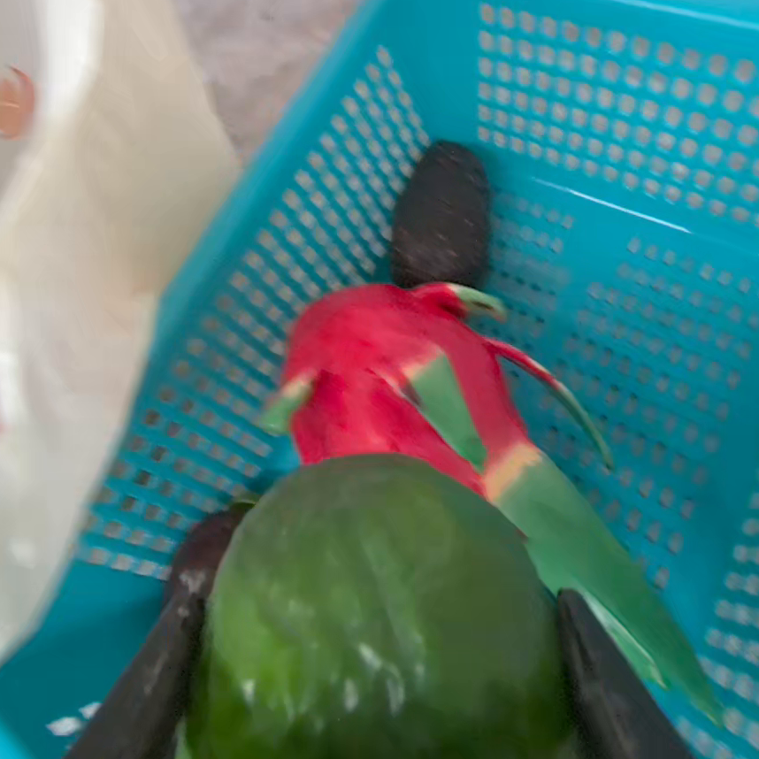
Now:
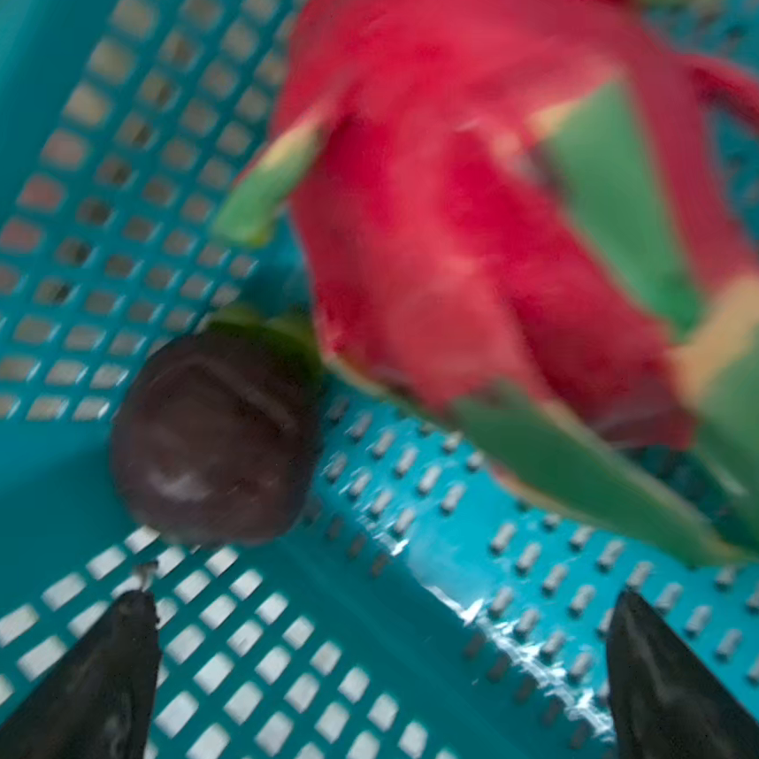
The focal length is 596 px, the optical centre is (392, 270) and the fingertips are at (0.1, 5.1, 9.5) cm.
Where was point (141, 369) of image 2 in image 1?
[185, 535]
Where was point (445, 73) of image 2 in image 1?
[367, 352]
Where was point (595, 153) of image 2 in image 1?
[434, 387]
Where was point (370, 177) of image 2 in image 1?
[334, 400]
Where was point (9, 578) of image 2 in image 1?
[89, 681]
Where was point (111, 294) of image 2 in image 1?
[172, 482]
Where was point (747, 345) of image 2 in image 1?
[517, 475]
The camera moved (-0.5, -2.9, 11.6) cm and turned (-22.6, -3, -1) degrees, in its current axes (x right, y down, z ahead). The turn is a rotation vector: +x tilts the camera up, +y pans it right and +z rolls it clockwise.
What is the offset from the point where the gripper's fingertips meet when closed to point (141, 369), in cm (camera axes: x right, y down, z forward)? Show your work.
Same point in image 1: (185, 535)
Lens distortion: small
Corrected for the turn = (185, 535) rotated by (22.6, 3, 1) degrees = (233, 279)
Disparity in x = 233 - 141 = 92 px
Pixels from centre = 233 - 392 = -159 px
Depth = (focal length * move right - pixels from centre * move ahead) / disparity = (596 * (-0.5) - (-159) * 11.6) / 92 = (-298 - (-1844.4)) / 92 = 1546.4 / 92 = 16.8 cm
Right of the camera ≈ -7.0 cm
Down from the camera ≈ 2.6 cm
Offset = (right, down, depth) - fingertips = (-7.0, 2.6, 16.8) - (0.1, 5.1, 9.5) = (-7.1, -2.5, 7.3) cm
Between the fingers? no
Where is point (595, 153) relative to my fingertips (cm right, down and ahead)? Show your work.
Same point in image 1: (434, 387)
Lens distortion: small
Corrected for the turn = (434, 387) rotated by (22.6, 3, 1) degrees = (466, 150)
Disparity in x = 466 - 595 = -129 px
Pixels from centre = 466 - 392 = 74 px
Depth = (focal length * move right - pixels from centre * move ahead) / disparity = (596 * (-0.5) - 74 * 11.6) / (-129) = (-298 - 858.4) / (-129) = -1156.4 / (-129) = 9.0 cm
Right of the camera = (x - centre x) * depth / focal length = (595 - 392) * 9.0 / 596 = 3.1 cm
Down from the camera = (y - centre y) * depth / focal length = (153 - 270) * 9.0 / 596 = -1.8 cm
Offset = (right, down, depth) - fingertips = (3.1, -1.8, 9.0) - (0.1, 5.1, 9.5) = (3.0, -6.9, -0.5) cm
Between the fingers? no
